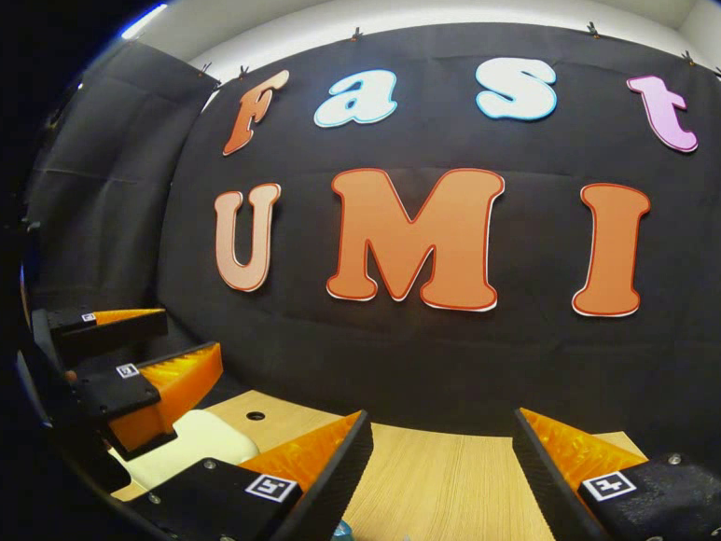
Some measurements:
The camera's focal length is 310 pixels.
Estimate depth: pixel (386,240).
Answer: 588 mm
Distance from camera to pixel (445,158): does it exceed 300 mm? Write 1 for yes and 0 for no.
Answer: 1
How much depth separates pixel (531,287) from pixel (316,299)?
Answer: 185 mm
What's the as-the-crow-flies distance from pixel (531,287) to pixel (316,299)?
Answer: 453 mm
What's the camera depth reading for pixel (396,465)?
Answer: 500 mm
